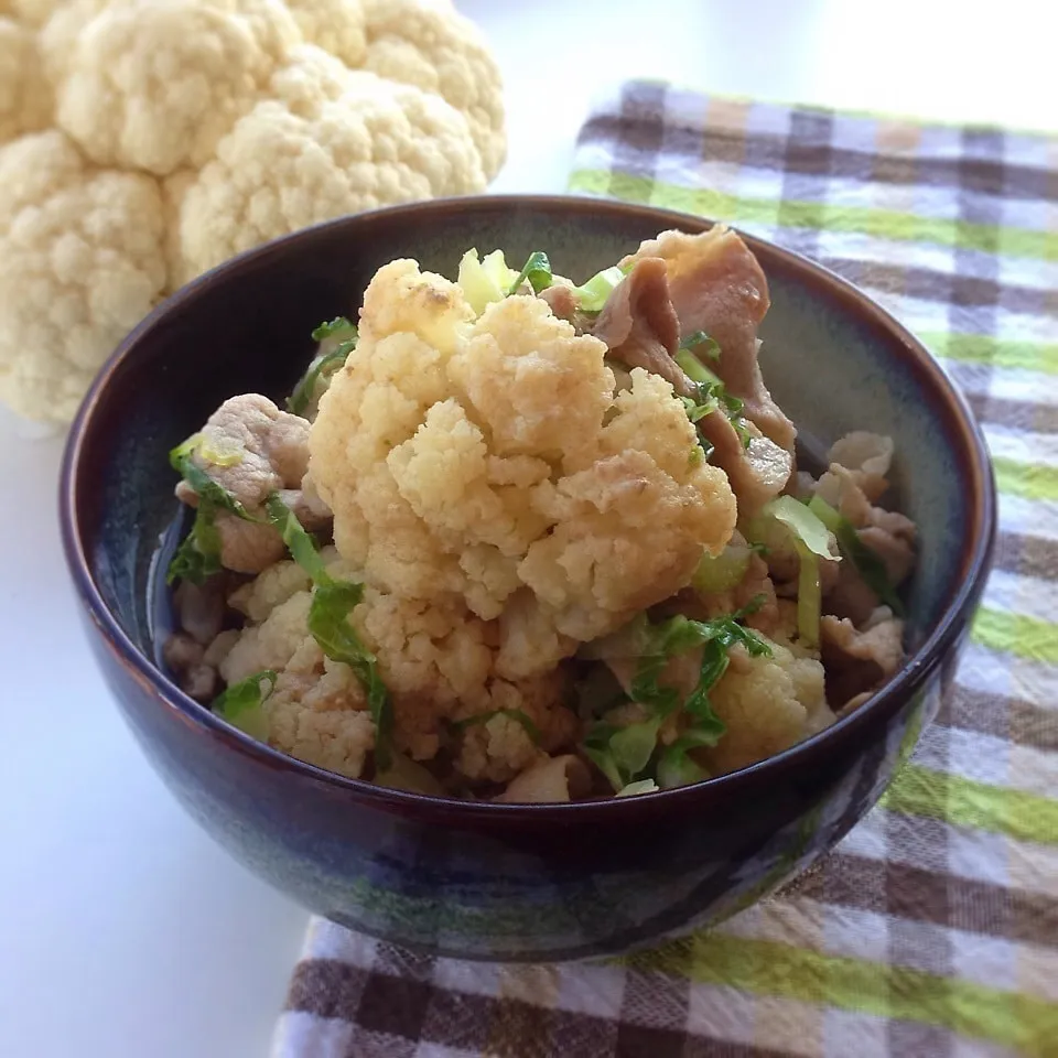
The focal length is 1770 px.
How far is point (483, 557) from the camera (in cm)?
26.9
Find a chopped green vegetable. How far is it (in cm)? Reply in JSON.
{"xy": [336, 623], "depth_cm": 27.9}
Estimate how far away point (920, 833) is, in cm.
31.8
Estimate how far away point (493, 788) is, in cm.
27.7
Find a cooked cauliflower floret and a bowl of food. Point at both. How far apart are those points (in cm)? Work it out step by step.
Cooked cauliflower floret: at (508, 465), depth ≈ 26.4 cm
Bowl of food: at (524, 567), depth ≈ 26.5 cm
Offset across the image ≈ 1.5 cm
Depth offset = 26.5 - 26.4 = 0.1 cm
Distance = sqrt(offset across the image^2 + depth offset^2) = sqrt(1.5^2 + 0.1^2) = 1.5 cm
